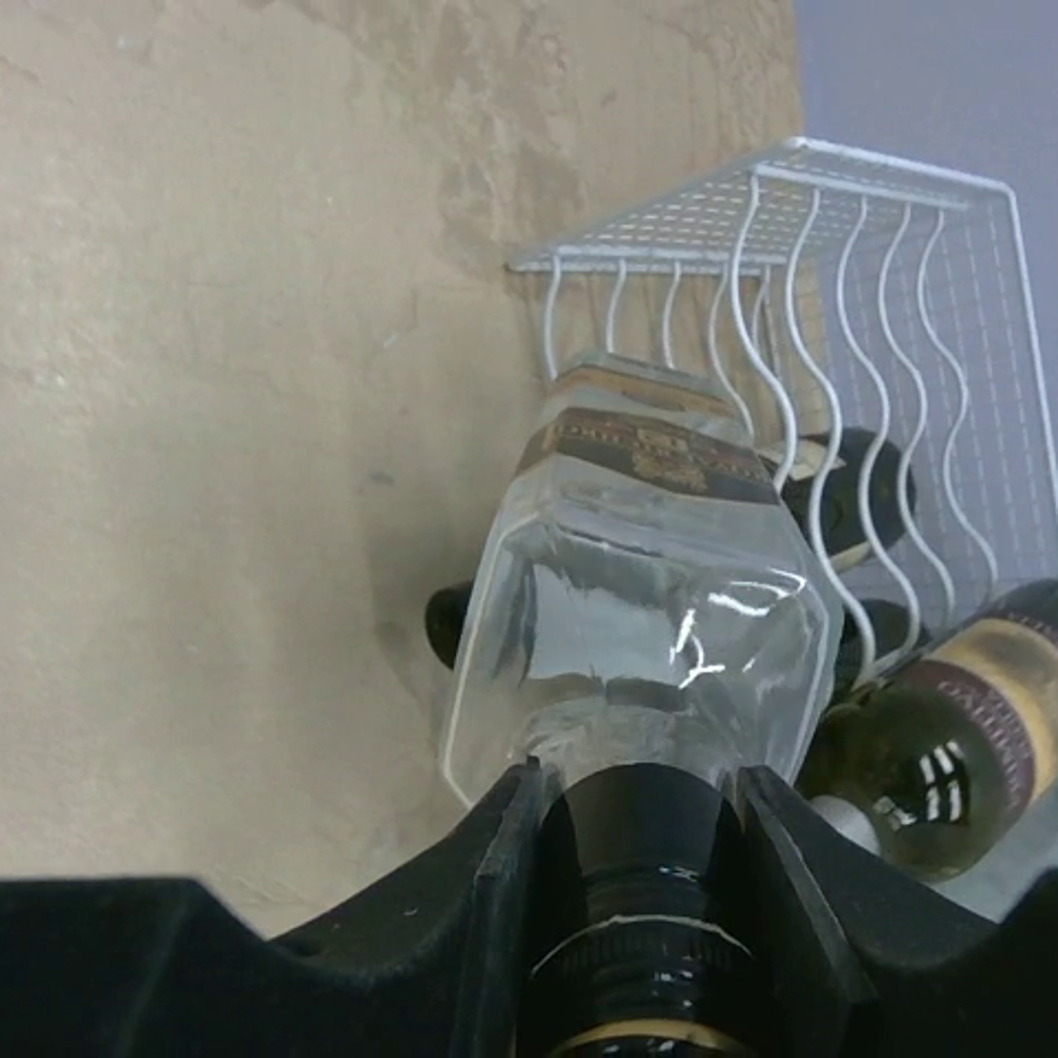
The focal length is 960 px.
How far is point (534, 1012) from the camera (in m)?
0.094
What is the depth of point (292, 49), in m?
0.341
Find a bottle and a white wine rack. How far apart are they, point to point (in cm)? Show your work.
Bottle: pixel (946, 748), depth ≈ 33.2 cm
White wine rack: pixel (869, 325), depth ≈ 53.4 cm
Offset across the image ≈ 19.3 cm
Depth offset = 53.4 − 33.2 = 20.2 cm
Distance = √(offset across the image² + depth offset²) = √(19.3² + 20.2²) = 27.9 cm
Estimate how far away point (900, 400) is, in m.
0.517
